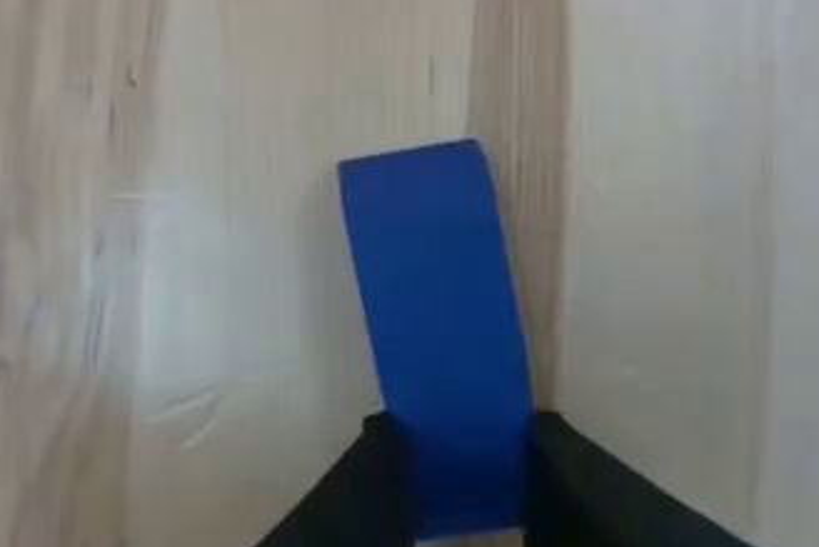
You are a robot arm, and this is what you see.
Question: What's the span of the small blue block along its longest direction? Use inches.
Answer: Around 1.8 in.

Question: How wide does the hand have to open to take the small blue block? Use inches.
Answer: Around 0.7 in.

